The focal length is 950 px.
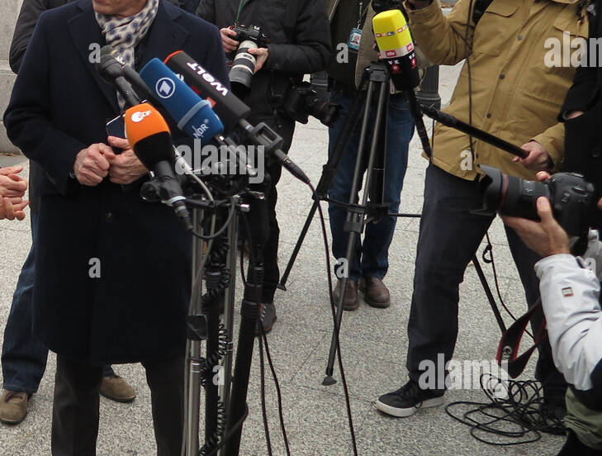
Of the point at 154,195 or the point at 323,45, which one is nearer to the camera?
the point at 154,195

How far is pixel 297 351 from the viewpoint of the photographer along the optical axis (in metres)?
4.86

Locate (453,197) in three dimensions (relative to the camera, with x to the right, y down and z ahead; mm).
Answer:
(636, -131, 4042)

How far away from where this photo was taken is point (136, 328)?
9.94 ft

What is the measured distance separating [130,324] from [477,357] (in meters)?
2.42

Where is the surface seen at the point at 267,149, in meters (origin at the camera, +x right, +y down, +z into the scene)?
(-0.08, -0.18, 2.15)

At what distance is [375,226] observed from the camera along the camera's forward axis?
543cm

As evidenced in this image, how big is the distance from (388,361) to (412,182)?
12.0 feet

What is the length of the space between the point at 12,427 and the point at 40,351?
0.33 meters

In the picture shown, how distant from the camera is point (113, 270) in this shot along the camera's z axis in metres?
3.01

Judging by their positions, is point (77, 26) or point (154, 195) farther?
point (77, 26)

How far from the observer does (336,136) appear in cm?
583

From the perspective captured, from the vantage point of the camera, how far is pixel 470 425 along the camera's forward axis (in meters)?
4.24

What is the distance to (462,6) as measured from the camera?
4146 millimetres

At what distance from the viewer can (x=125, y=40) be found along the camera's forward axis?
9.76ft

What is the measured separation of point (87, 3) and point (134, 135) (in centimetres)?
113

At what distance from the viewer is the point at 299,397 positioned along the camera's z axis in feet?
14.3

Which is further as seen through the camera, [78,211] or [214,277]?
[78,211]

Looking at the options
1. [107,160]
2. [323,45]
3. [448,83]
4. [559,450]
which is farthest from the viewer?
[448,83]

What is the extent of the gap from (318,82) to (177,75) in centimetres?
564

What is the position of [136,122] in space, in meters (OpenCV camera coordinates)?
(-0.36, -0.23, 2.08)

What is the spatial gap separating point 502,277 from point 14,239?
3.14 metres

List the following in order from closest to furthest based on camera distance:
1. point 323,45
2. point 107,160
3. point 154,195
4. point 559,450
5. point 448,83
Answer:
point 154,195
point 107,160
point 559,450
point 323,45
point 448,83
